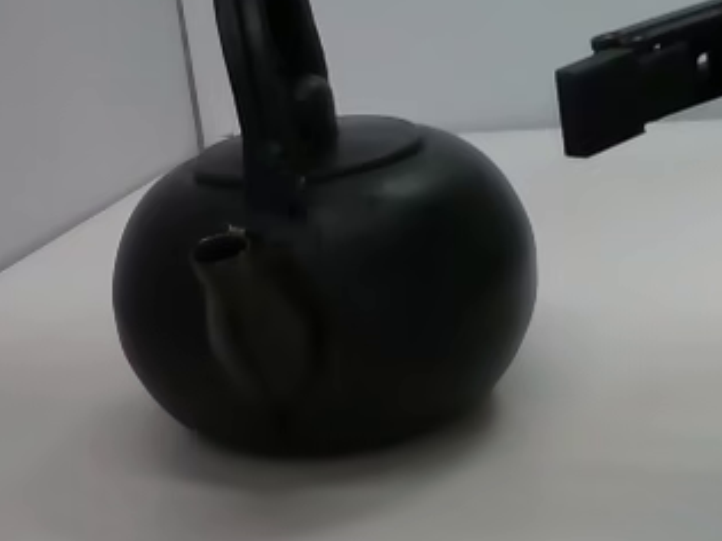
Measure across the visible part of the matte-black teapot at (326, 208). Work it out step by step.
True size ≈ 11.4 cm
Edge pixels: (183, 165), (534, 272)
Size in pixels = √((534 − 183)² + (272 − 165)²) = 367 px
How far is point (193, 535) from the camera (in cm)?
39.6
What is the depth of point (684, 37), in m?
0.279
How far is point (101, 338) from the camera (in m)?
0.568
